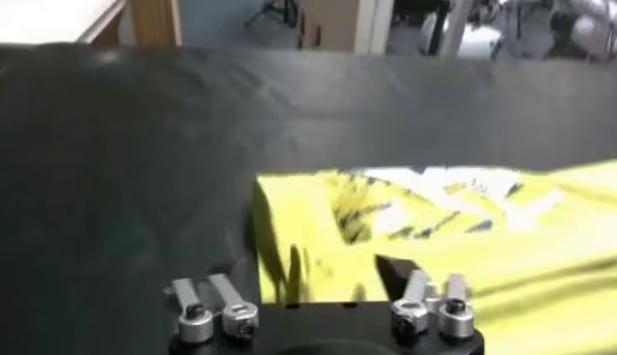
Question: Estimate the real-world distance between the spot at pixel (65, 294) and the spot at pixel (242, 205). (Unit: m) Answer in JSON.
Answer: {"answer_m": 0.148}

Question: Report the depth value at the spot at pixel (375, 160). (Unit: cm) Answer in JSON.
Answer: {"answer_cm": 42.4}

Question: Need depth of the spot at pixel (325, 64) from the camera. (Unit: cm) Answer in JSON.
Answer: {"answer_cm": 63.3}

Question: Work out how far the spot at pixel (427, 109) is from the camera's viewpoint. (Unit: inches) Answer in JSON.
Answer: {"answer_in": 21.1}

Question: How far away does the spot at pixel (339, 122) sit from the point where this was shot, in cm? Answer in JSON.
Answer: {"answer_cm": 48.7}

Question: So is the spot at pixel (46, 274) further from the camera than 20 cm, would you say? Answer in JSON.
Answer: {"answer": true}

